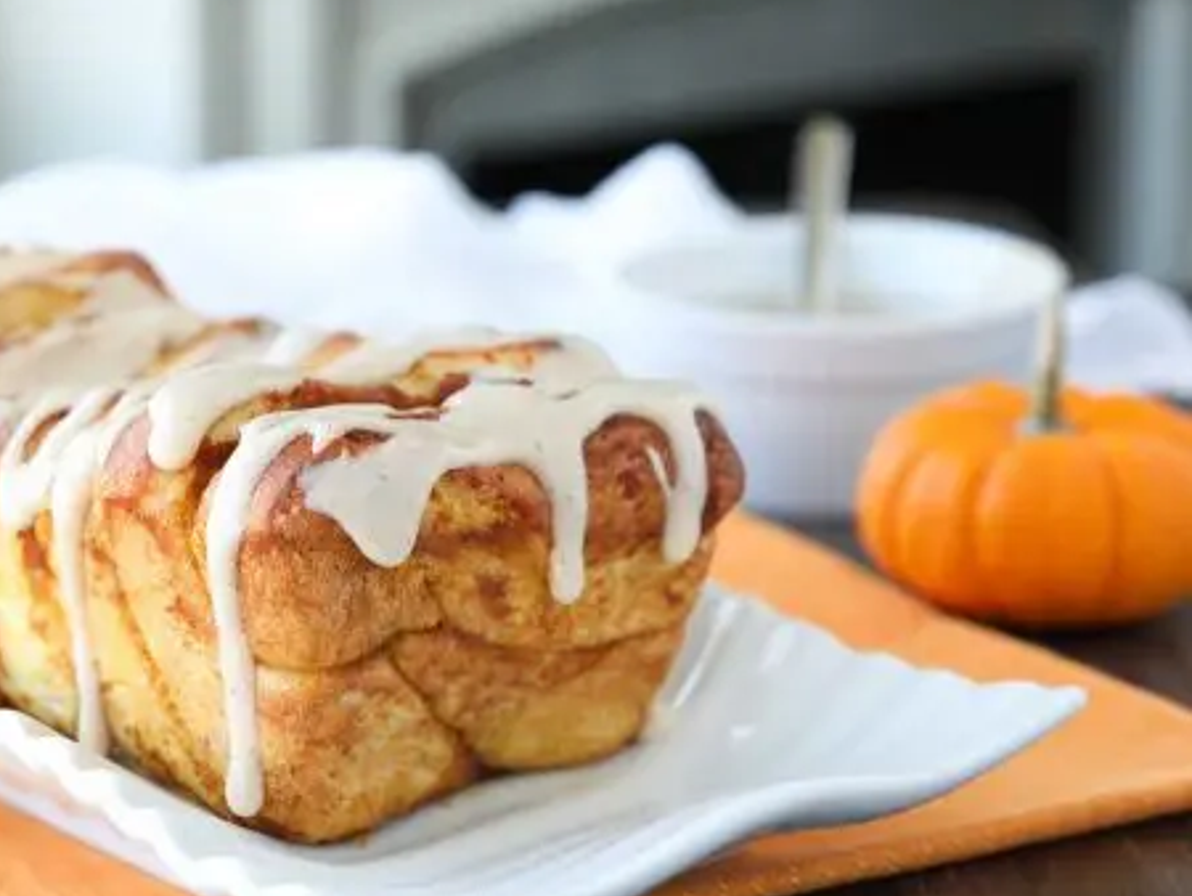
[request] What is the distance between the pull apart bread loaf at (213, 520) and the white ceramic bowl at (838, 351), measured point to point? Reply in plain English.
[reply] About 31.6 cm.
[request] Give the true size of the white ceramic bowl at (838, 351) along its longest axis. Reply in plain English.
[reply] I'd put the white ceramic bowl at (838, 351) at 12.7 cm.
